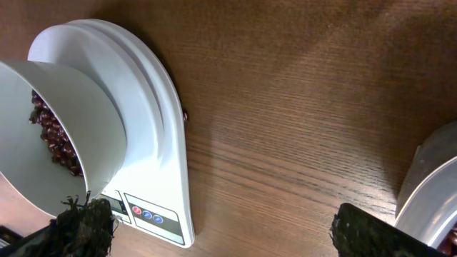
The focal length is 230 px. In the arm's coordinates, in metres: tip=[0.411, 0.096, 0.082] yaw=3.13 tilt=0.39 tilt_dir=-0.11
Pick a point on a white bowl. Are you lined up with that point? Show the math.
White bowl: at (76, 100)
Spot straight below the gripper: (273, 132)
Gap right in the picture ≈ -0.108 m
Gap up in the picture ≈ 0.030 m
Picture right, in the arm's axes = (cos(yaw), sin(yaw)) = (cos(3.13), sin(3.13)) = (-1.000, 0.012)
Picture up, in the arm's axes = (-sin(yaw), cos(yaw)) = (-0.012, -1.000)
Move = gap right × picture right + gap up × picture up = -0.108 × (-1.000, 0.012) + 0.030 × (-0.012, -1.000) = (0.108, -0.031) m
New position = tip + move = (0.411, 0.096) + (0.108, -0.031) = (0.519, 0.065) m
Length of the move = √(0.108² + (-0.031)²) = 0.112 m
Lined up (within 0.02 m)? 0.112 ≥ 0.02, so no
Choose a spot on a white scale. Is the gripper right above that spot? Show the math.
White scale: at (89, 45)
Spot straight below the gripper: (273, 132)
Gap right in the picture ≈ -0.125 m
Gap up in the picture ≈ 0.061 m
Picture right, in the arm's axes = (cos(yaw), sin(yaw)) = (cos(3.13), sin(3.13)) = (-1.000, 0.012)
Picture up, in the arm's axes = (-sin(yaw), cos(yaw)) = (-0.012, -1.000)
Move = gap right × picture right + gap up × picture up = -0.125 × (-1.000, 0.012) + 0.061 × (-0.012, -1.000) = (0.124, -0.062) m
New position = tip + move = (0.411, 0.096) + (0.124, -0.062) = (0.535, 0.034) m
Length of the move = √(0.124² + (-0.062)²) = 0.139 m
Lined up (within 0.02 m)? 0.139 ≥ 0.02, so no
